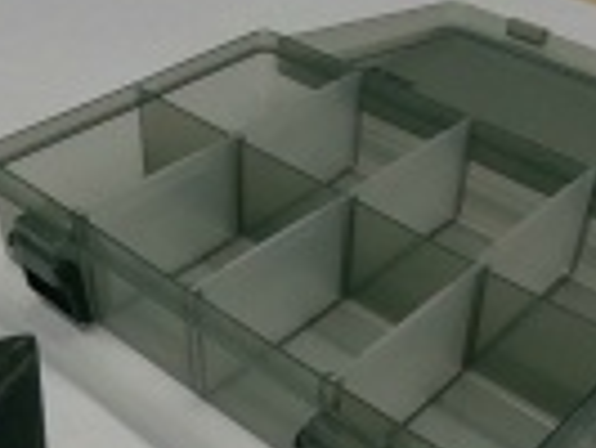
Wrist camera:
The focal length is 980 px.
Query: I'd like to know the distance between the surface at <38, 275> and the surface at <522, 172>. I need it in metres. Number only.
Result: 0.16
Query: Which lies at the greater depth: the surface at <522, 172> or the surface at <136, 405>?
Result: surface at <522, 172>
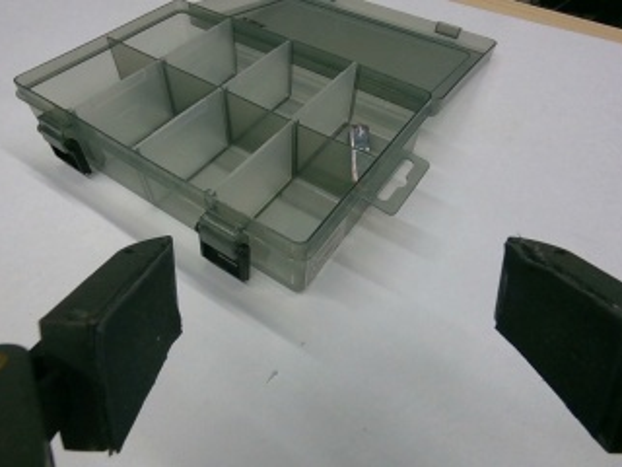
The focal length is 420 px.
Query: I'd like to know the distance between the surface at <286, 168> and the surface at <4, 39>. I need it in metres. Number only.
Result: 0.28
Query: Which lies at the greater depth: the surface at <92, 413> or the surface at <286, 168>?
Result: surface at <286, 168>
